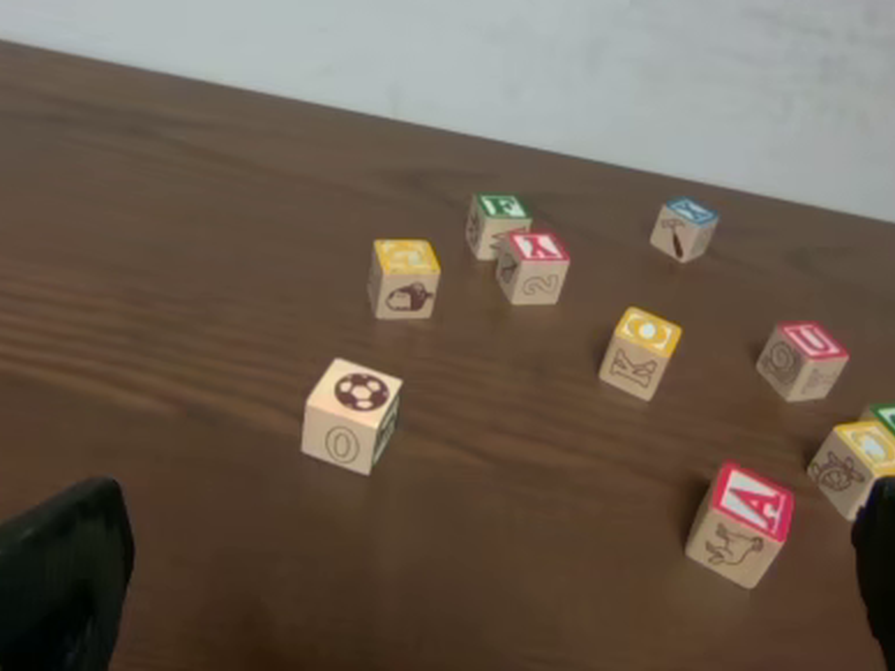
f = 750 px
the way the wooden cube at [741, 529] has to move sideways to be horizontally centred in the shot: left.
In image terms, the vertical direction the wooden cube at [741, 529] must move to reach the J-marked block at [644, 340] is up.
